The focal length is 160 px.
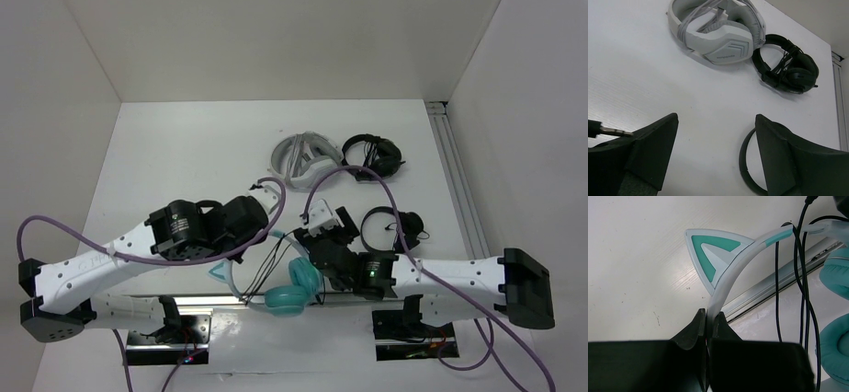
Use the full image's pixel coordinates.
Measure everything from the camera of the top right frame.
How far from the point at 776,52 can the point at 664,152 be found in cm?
45.9

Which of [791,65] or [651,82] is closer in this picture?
[651,82]

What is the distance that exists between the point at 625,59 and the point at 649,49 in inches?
2.00

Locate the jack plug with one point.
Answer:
(614, 131)

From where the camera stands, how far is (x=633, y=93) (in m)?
0.283

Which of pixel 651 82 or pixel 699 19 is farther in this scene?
pixel 699 19

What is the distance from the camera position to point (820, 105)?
1.566ft

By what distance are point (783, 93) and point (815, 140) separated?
0.479 ft

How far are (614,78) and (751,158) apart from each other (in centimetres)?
29.8

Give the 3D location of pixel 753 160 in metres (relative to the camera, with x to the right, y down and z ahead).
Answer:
(0.064, 0.129, 0.323)

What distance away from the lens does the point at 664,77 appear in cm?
31.7

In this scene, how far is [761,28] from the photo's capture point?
349mm

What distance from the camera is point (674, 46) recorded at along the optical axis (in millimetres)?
354

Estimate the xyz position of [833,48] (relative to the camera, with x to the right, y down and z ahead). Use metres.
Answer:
(0.467, -0.201, 0.664)

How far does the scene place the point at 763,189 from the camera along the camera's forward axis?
0.967 ft

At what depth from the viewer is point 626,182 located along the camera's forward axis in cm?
7.3

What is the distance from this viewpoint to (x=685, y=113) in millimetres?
307

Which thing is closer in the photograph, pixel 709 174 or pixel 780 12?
pixel 709 174
